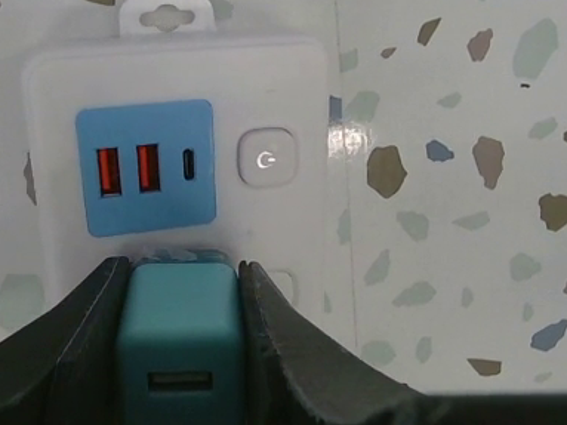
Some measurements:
### Grasp planning: width of the blue USB panel at pixel [148, 169]?
0.032m

### Tell me how far it is between the blue USB panel at pixel [148, 169] and the teal plug at pixel [179, 384].
0.054m

